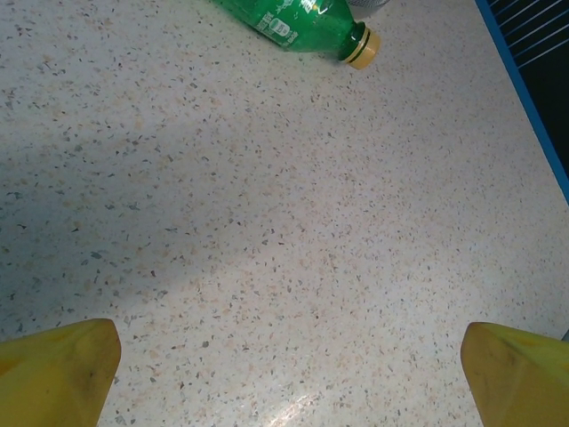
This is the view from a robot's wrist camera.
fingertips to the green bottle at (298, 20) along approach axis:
20.3 cm
